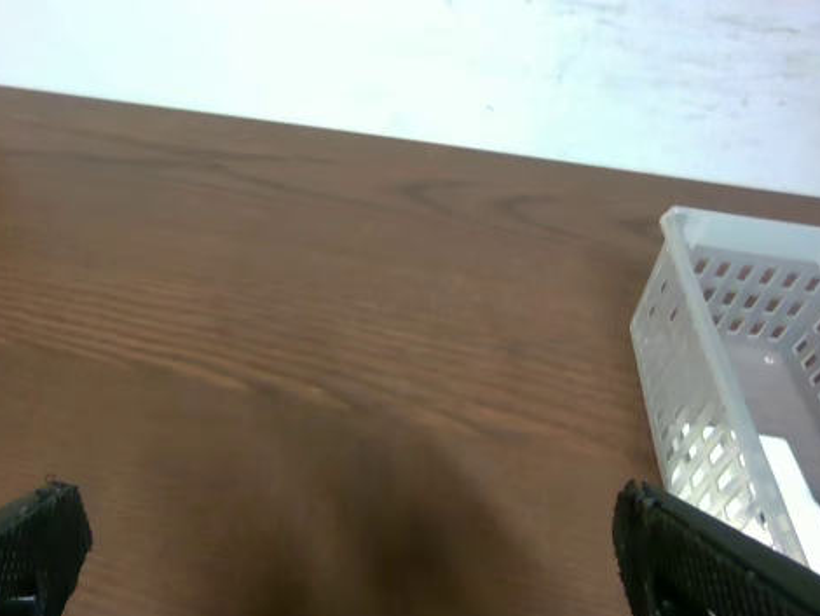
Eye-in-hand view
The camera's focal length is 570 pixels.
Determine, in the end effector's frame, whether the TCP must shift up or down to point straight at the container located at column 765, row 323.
down
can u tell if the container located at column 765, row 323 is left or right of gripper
right
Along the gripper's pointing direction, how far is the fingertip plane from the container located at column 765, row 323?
26.8 cm
